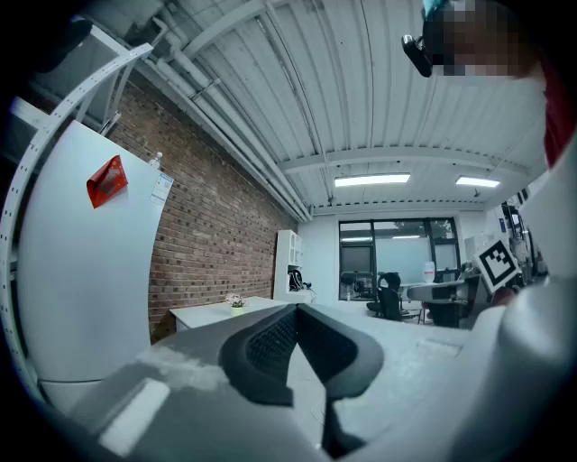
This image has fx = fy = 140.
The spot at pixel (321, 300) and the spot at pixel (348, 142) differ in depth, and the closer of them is the spot at pixel (348, 142).
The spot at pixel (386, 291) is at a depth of 1.2 m.
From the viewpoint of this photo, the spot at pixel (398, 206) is 2.8 m away.
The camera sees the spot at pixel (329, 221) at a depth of 3.4 m.
